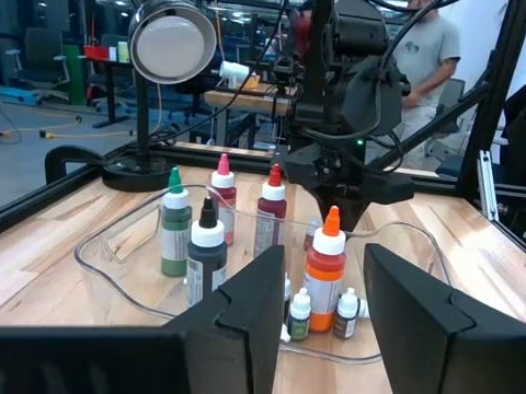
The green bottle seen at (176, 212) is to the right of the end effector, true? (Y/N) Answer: N.
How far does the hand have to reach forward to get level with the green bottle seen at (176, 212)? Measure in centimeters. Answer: 24.3 cm.
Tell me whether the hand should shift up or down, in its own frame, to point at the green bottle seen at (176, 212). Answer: Down.
